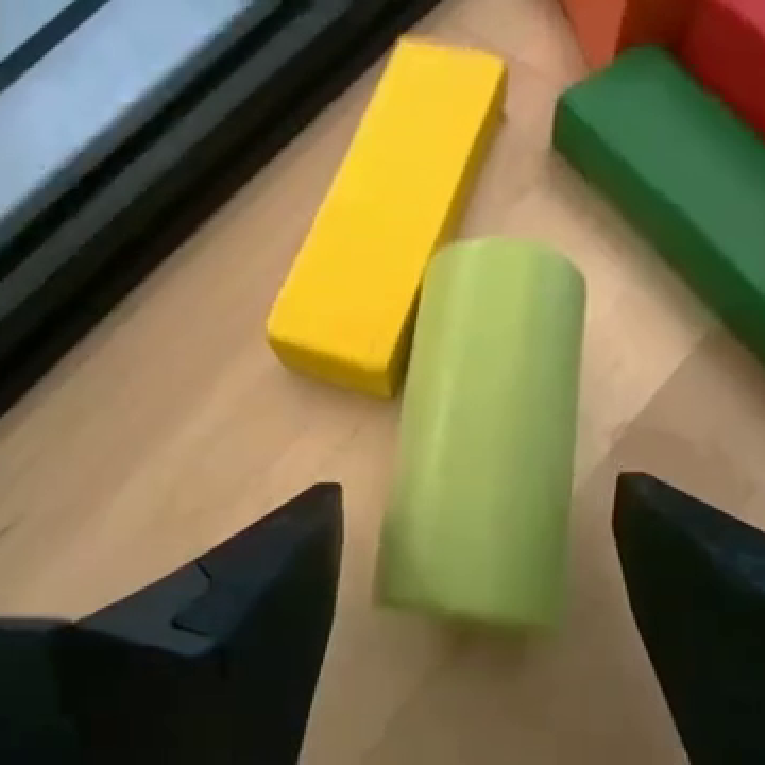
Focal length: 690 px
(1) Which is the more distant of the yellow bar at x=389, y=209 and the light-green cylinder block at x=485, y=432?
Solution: Measured from the camera, the farther of the yellow bar at x=389, y=209 and the light-green cylinder block at x=485, y=432 is the yellow bar.
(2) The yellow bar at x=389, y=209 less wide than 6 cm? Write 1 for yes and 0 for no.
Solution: 1
